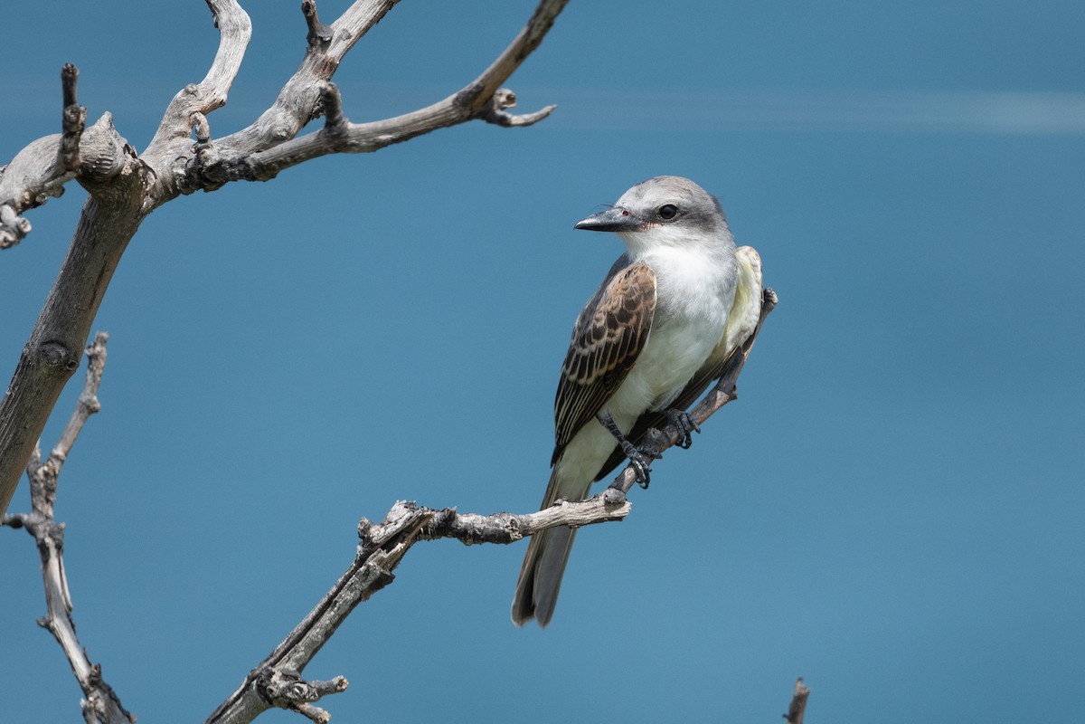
Give me the width of the bird perched on branch, please.
~0.063 meters.
What distance is the bird perched on branch from the camera at?
~0.699 meters.
